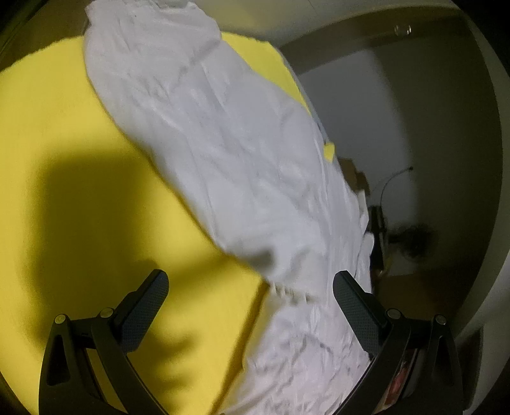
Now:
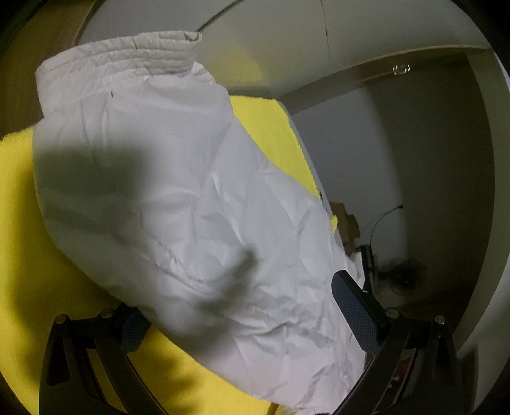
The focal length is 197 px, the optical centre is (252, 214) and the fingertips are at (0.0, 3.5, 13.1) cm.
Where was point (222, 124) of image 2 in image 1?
[209, 37]
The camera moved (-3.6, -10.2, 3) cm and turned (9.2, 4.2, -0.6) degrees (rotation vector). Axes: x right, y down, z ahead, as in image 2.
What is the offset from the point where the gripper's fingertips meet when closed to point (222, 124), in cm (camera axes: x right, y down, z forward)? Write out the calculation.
In image 1: (209, 37)
Lens distortion: too large to triangulate
Depth ≈ 14.1 cm
Right of the camera ≈ -2.4 cm
Down from the camera ≈ -7.0 cm
Offset = (right, down, depth) - fingertips = (-2.4, -7.0, 14.1) - (0.0, 3.5, 13.1) = (-2.4, -10.5, 1.0) cm
Between the fingers? no
